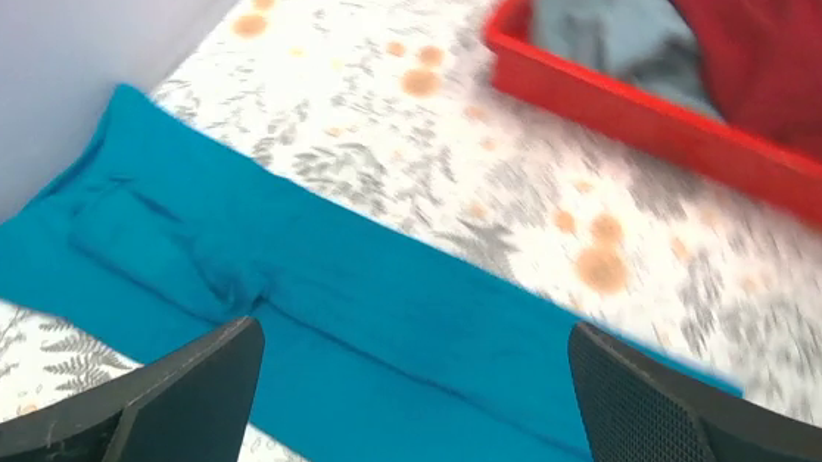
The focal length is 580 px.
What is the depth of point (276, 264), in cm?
49.2
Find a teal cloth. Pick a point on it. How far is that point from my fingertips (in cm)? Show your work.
Where the fingertips would meet: pixel (410, 332), depth: about 14.9 cm
Teal cloth: pixel (416, 375), depth: about 45.4 cm
Forward = object depth - fingertip depth = 45.4 - 14.9 = 30.5 cm
Right of the fingertips: about 0.2 cm
Down from the fingertips: about 7.1 cm
Total distance = sqrt(forward^2 + right^2 + down^2) = sqrt(30.5^2 + 0.2^2 + 7.1^2) = 31.3 cm
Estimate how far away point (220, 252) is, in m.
0.488
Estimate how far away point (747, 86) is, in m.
0.509
